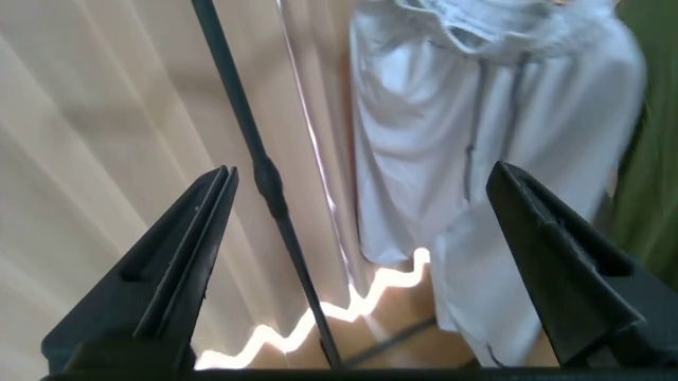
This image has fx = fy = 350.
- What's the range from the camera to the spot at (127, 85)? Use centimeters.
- The camera is 49.5 centimeters from the spot at (127, 85).
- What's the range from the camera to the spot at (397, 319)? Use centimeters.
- The camera is 106.2 centimeters from the spot at (397, 319).
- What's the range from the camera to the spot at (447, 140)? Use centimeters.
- The camera is 50.7 centimeters from the spot at (447, 140).
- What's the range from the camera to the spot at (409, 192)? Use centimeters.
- The camera is 64.2 centimeters from the spot at (409, 192).
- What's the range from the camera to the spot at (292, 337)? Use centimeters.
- The camera is 104.2 centimeters from the spot at (292, 337).
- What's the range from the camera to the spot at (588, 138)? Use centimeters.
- The camera is 32.5 centimeters from the spot at (588, 138).
